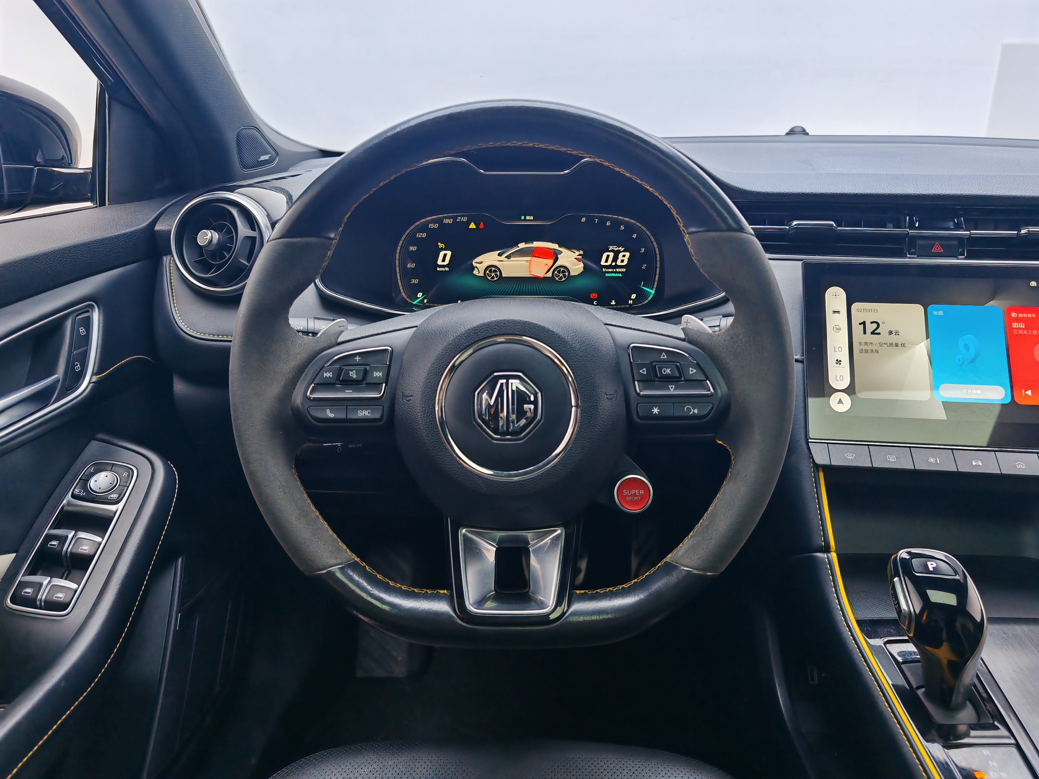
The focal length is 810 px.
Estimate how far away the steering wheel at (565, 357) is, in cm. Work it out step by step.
Endpoints: (230, 374), (793, 374)
True span ≈ 38.1 cm
Span in pixels = 793 − 230 = 563 px
Distance from the camera = focal length × true span ÷ span in pixels = 810 × 38.1 ÷ 563 = 54.8 cm
